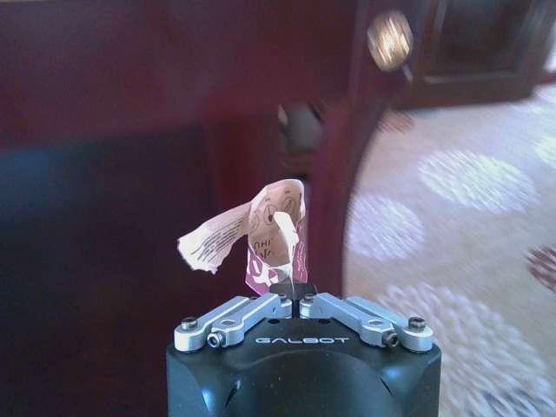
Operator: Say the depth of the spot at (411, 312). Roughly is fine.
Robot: 86 cm
